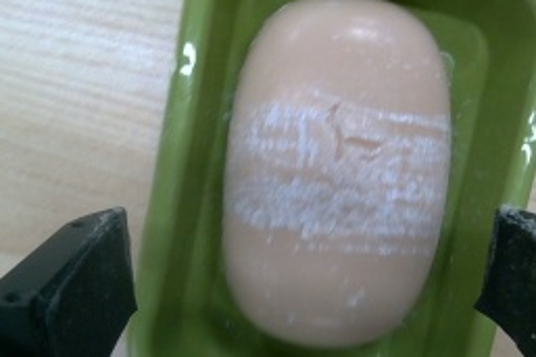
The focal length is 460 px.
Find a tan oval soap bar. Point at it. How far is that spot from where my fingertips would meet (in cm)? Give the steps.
Where the fingertips would meet: pixel (318, 245), depth ~ 11.2 cm
Tan oval soap bar: pixel (336, 159), depth ~ 10.4 cm
Forward = object depth - fingertip depth = 10.4 - 11.2 = -0.8 cm
Right of the fingertips ~ 0.3 cm
Down from the fingertips ~ -2.0 cm
Straight-line distance = sqrt(forward**2 + right**2 + down**2) = sqrt((-0.8)**2 + 0.3**2 + (-2.0)**2) = 2.2 cm
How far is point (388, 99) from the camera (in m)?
0.109
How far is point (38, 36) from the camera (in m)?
0.139
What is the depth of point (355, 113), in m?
0.108
